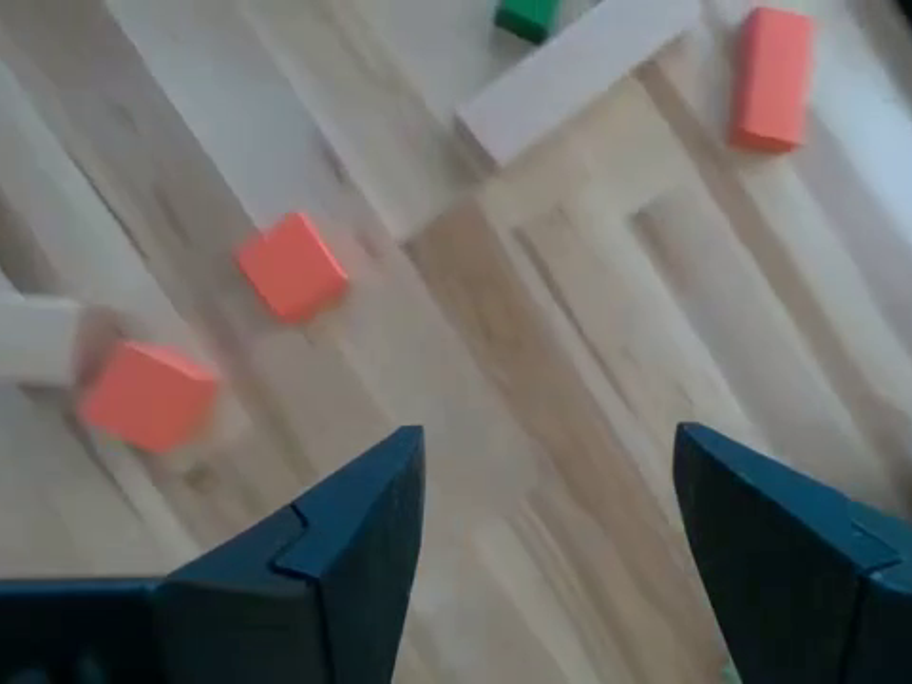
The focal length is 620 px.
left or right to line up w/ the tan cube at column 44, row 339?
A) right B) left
B) left
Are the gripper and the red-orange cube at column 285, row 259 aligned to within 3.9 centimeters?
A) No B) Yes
A) No
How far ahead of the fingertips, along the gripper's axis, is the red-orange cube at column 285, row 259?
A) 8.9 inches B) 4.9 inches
B) 4.9 inches
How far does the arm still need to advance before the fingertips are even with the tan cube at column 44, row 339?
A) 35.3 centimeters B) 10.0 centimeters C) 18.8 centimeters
B) 10.0 centimeters
